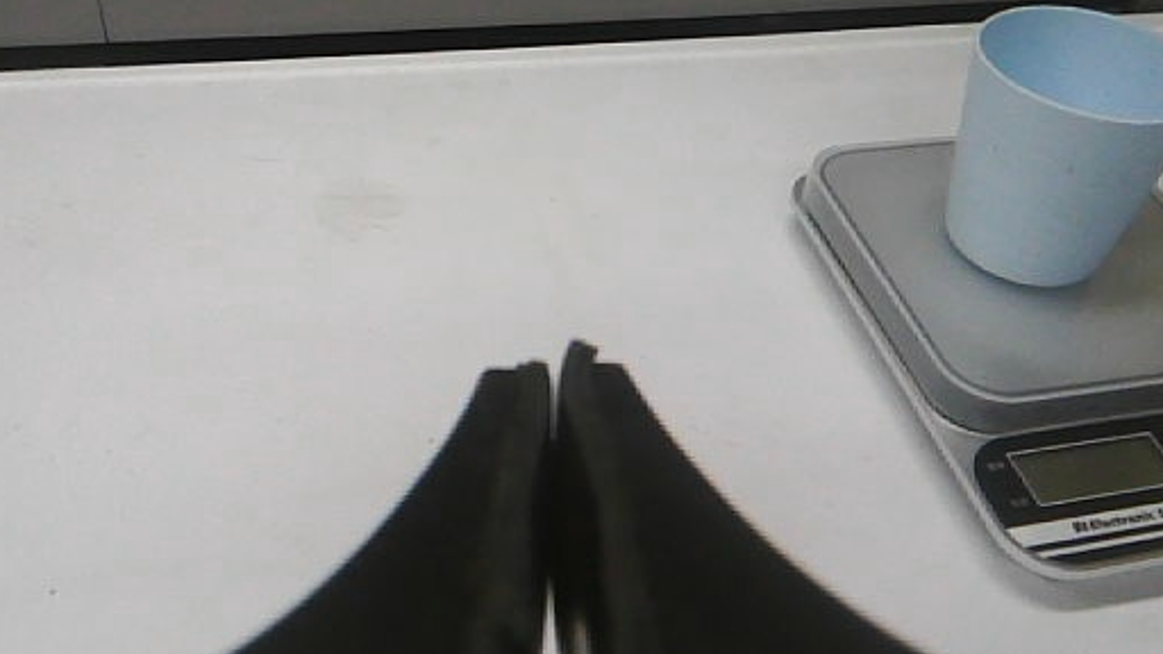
the cup length (cm)	10
the cup z-depth (cm)	37
